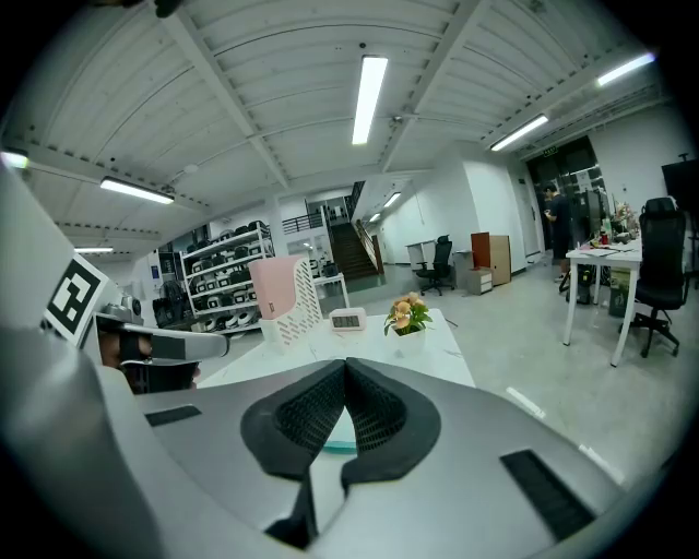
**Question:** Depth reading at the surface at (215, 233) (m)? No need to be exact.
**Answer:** 3.7

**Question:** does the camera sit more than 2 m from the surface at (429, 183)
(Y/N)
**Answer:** Y

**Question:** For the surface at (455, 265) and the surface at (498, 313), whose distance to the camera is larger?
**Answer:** surface at (455, 265)

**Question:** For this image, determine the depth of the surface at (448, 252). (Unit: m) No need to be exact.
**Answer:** 2.8

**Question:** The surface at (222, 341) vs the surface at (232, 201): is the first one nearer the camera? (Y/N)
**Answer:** Y

